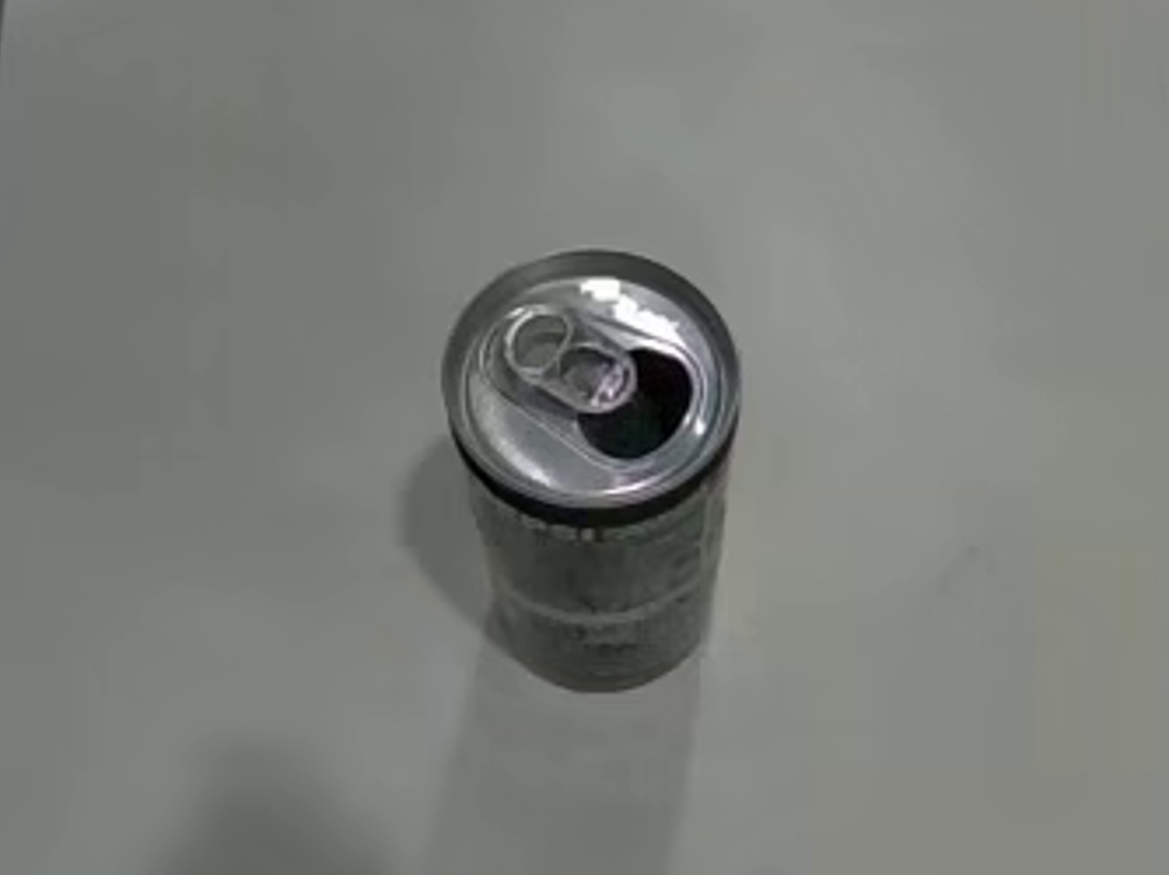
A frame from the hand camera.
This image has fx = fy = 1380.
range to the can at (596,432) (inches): 9.1
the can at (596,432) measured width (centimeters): 4.6
